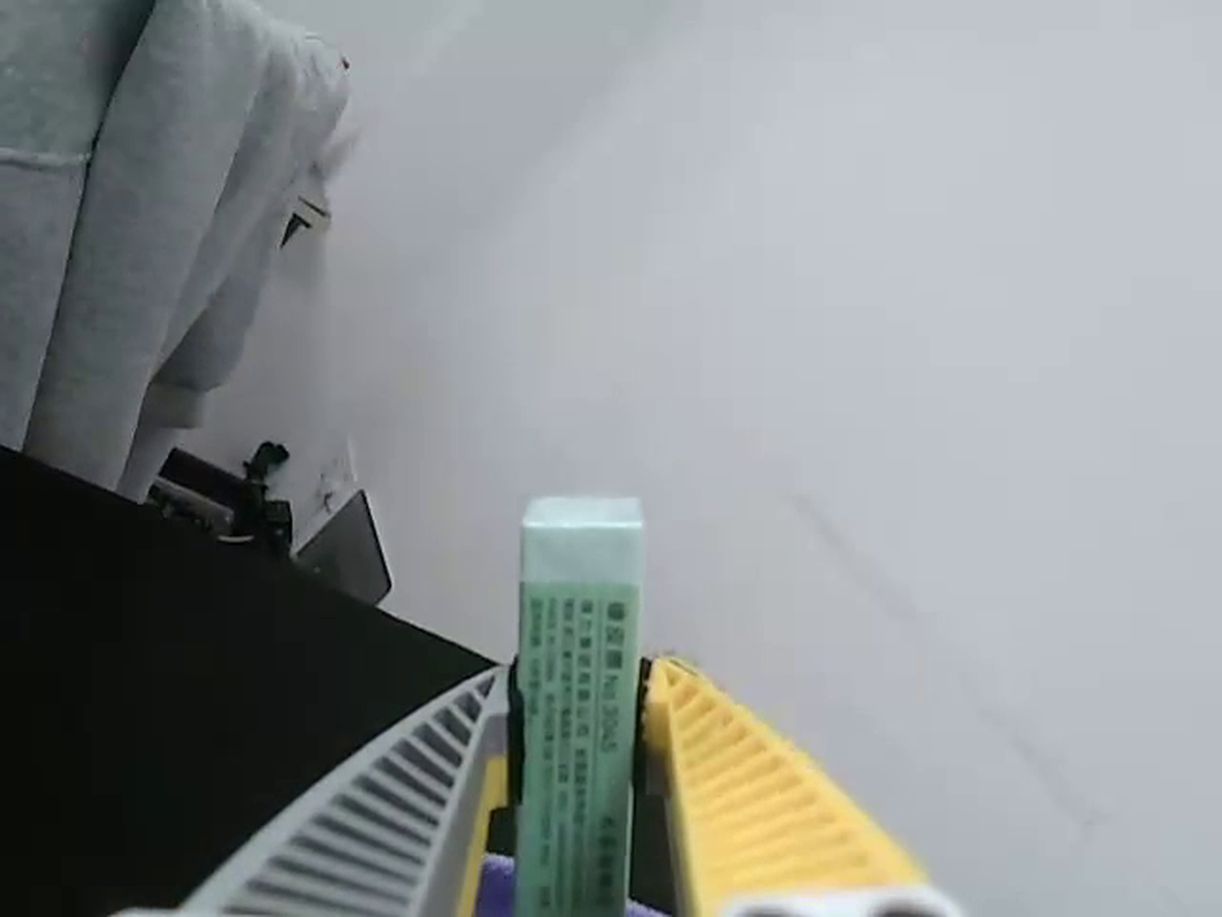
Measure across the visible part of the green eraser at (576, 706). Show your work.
Actual span ≈ 1.6 cm
Opposite edges: (523, 705), (637, 709)
Span in the image = √((637 - 523)² + (709 - 705)²) = 114 px
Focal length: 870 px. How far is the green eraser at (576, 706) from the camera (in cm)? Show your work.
Distance = focal length · actual span / span in the image = 870 · 1.6 / 114 = 12.2 cm
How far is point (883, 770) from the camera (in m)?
0.704
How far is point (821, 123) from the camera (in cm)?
102.1
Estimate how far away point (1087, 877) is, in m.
0.587
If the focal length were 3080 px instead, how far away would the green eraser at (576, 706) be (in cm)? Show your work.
Distance = focal length · actual span / span in the image = 3080 · 1.6 / 114 = 43.2 cm
